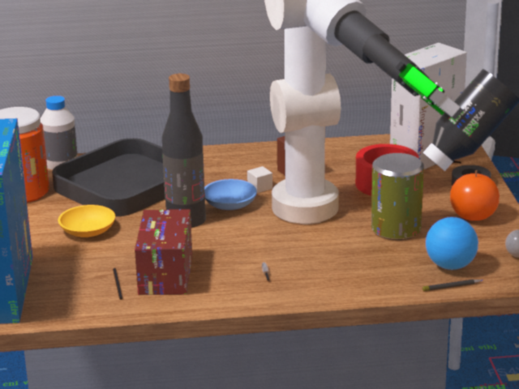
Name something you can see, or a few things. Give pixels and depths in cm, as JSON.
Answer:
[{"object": "pen", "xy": [450, 284], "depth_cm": 178.6}, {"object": "can", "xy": [396, 196], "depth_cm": 187.6}]

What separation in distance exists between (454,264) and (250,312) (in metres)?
0.293

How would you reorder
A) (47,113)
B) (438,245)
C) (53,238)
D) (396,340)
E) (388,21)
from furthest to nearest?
(396,340)
(388,21)
(47,113)
(53,238)
(438,245)

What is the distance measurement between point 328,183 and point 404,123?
0.185 meters

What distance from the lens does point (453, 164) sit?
7.021ft

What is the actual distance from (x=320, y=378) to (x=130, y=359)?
382 millimetres

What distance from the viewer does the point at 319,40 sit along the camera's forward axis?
1855mm

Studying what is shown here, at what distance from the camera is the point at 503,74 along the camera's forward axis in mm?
4201

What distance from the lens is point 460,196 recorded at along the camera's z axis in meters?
1.932

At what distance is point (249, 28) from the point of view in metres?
2.264

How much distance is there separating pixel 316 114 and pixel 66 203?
43.0 cm

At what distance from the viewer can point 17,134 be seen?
1781mm

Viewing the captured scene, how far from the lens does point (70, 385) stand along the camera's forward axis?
255.1 centimetres

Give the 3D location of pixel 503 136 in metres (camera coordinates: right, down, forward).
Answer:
(0.802, -0.190, 4.294)

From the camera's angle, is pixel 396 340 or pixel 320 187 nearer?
pixel 320 187

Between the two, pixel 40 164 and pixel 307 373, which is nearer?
pixel 40 164

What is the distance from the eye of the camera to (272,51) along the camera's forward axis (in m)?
2.287

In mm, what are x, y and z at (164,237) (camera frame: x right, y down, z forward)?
(-130, 59, 1781)
